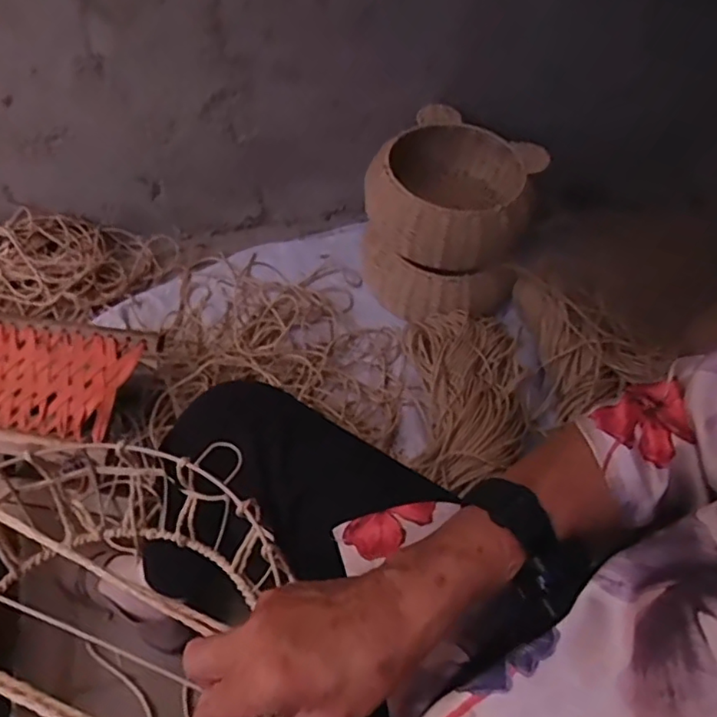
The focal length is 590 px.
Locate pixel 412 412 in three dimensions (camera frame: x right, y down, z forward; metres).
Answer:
(0.097, 0.097, 1.057)

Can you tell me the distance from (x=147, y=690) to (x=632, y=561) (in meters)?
0.692

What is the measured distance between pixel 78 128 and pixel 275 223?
1.458 ft

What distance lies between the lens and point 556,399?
3.385 ft

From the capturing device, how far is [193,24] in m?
0.975

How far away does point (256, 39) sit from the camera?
101.4cm

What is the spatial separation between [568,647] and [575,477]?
0.097 meters

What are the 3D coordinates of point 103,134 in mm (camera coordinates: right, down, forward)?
(-477, -418, 1099)

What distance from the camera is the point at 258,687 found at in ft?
0.946

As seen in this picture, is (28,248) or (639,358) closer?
(639,358)

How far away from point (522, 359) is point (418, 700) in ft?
2.773

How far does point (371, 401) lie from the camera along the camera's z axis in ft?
3.534

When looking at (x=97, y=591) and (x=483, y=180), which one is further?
(x=483, y=180)

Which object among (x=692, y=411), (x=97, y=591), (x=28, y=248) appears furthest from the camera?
(x=28, y=248)

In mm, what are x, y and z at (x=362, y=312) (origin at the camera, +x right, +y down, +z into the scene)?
(10, -108, 1363)

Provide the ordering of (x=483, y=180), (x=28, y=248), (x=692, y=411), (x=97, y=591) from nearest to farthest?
(x=692, y=411)
(x=97, y=591)
(x=28, y=248)
(x=483, y=180)

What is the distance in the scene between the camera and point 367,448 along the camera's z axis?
19.27 inches

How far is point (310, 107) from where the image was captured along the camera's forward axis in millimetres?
1145

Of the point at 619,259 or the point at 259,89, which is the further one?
the point at 619,259

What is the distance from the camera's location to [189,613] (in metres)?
0.371

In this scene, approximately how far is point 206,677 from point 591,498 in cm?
23.4

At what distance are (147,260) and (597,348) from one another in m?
0.915

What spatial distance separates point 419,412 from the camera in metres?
1.062
